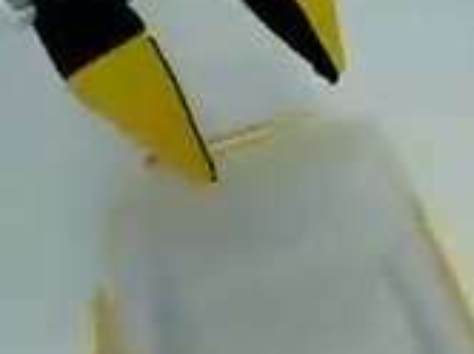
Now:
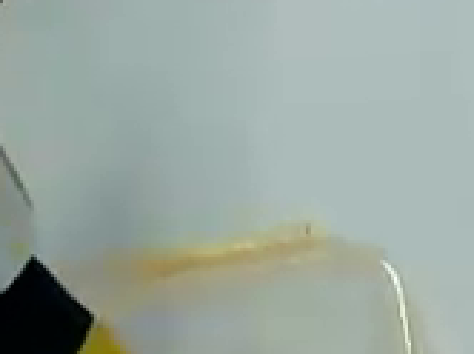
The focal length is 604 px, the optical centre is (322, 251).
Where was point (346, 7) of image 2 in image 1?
out of view
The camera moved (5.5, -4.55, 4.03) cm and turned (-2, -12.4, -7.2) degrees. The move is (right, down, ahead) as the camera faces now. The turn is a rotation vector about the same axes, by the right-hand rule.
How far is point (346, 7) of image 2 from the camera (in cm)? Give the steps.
Same point in image 1: out of view, so can't triangulate
Estimated depth: about 34.3 cm
